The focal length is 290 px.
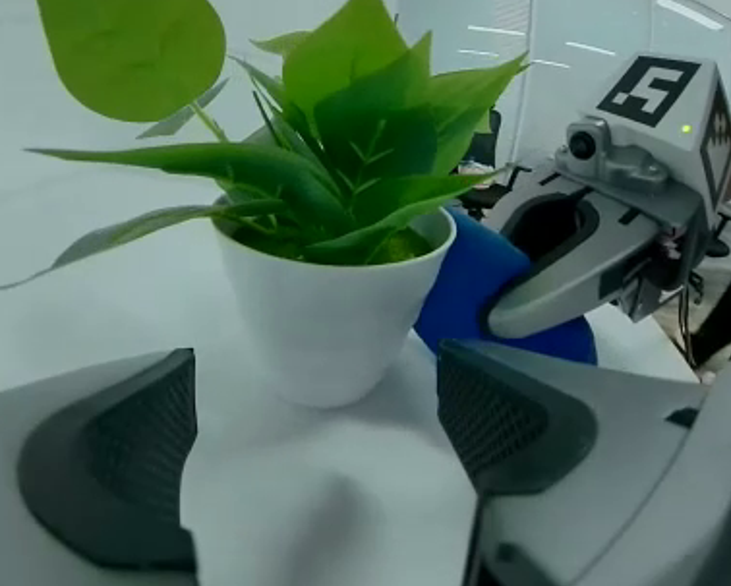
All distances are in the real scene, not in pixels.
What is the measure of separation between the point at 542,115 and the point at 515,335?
2436 mm

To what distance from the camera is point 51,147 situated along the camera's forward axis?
0.977ft

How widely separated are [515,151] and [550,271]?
7.727 ft

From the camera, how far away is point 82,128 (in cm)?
33.9

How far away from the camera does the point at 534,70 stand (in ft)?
5.259

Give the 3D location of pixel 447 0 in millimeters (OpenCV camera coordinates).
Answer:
(681, -1942, 1381)

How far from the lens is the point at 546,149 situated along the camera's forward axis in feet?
6.357

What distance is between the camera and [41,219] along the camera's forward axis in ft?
1.069

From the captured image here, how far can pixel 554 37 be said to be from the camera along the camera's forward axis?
4.697ft

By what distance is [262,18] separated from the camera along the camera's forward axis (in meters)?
0.665

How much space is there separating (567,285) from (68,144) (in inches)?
28.37

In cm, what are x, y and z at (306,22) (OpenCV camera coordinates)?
(-22.2, -118.0, 91.2)

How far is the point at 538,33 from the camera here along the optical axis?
1436 mm

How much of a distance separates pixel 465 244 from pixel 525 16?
8.093 feet

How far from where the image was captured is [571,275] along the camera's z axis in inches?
4.98

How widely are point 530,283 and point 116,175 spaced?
28.26 inches

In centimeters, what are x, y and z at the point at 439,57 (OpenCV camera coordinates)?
(60.2, -161.1, 163.1)

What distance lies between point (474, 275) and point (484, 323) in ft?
0.083
